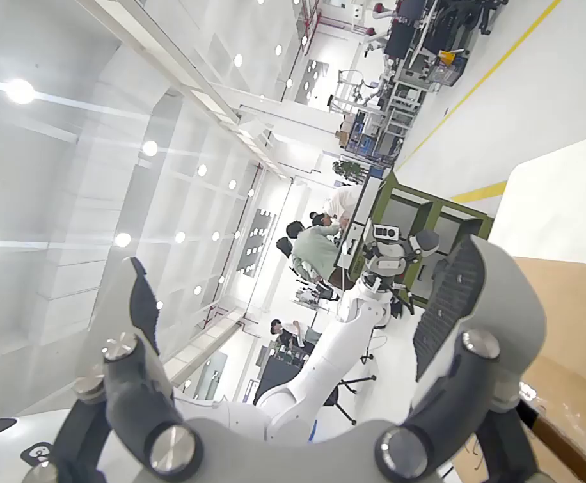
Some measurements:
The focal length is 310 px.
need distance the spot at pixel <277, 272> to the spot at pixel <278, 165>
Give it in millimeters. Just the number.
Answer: 2570
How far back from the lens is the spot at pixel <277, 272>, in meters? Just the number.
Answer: 7.058
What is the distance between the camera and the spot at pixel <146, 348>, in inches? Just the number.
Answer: 3.1
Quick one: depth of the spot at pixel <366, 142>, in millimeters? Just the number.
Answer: 6344
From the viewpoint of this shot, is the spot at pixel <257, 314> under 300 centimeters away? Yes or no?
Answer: no
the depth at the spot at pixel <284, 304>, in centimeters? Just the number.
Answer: 694.9
